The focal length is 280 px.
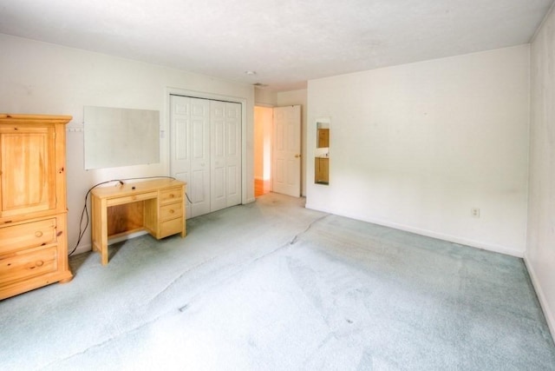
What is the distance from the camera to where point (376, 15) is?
2.34 m

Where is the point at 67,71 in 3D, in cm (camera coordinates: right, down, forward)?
(-231, -125, 309)

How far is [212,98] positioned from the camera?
4.65m

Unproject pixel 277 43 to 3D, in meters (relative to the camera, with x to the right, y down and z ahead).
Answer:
(0.00, -1.52, 3.02)

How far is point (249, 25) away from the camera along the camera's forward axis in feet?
8.38

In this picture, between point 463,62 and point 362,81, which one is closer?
point 463,62

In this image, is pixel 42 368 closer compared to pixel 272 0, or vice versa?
pixel 42 368

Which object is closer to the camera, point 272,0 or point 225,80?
point 272,0

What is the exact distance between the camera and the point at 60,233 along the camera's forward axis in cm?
256

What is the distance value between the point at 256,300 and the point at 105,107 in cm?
288

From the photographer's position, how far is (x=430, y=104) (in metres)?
3.64

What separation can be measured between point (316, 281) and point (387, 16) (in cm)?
240

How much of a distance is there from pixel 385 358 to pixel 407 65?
3535 millimetres

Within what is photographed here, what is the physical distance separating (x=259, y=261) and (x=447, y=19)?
285 cm

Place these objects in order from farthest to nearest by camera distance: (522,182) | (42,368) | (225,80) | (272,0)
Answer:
(225,80)
(522,182)
(272,0)
(42,368)

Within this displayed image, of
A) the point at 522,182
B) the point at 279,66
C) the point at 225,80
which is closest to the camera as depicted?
the point at 522,182

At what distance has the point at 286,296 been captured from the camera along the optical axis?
238 centimetres

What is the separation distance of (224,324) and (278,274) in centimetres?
84

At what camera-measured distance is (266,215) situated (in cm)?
471

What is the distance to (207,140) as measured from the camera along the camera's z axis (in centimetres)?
470

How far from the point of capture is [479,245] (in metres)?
3.43

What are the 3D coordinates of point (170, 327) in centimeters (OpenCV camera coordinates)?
(-76, 101, 200)

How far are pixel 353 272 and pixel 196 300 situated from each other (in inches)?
59.6
